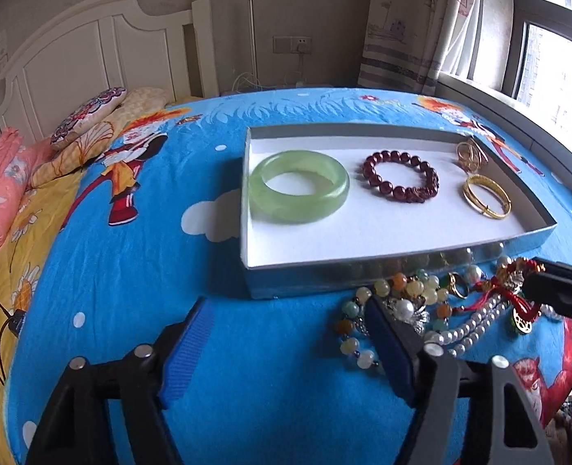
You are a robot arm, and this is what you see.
- camera range to the spot at (x=451, y=48) (centimetres): 50.1
- range to the spot at (x=273, y=212) (centimetres): 17.6
- the spot at (x=164, y=89) vs the spot at (x=225, y=192) farther: spot at (x=164, y=89)
- the spot at (x=239, y=35) range from camera (centimetres): 83.2
- greater camera distance (the spot at (x=290, y=366), the spot at (x=79, y=286)): spot at (x=79, y=286)
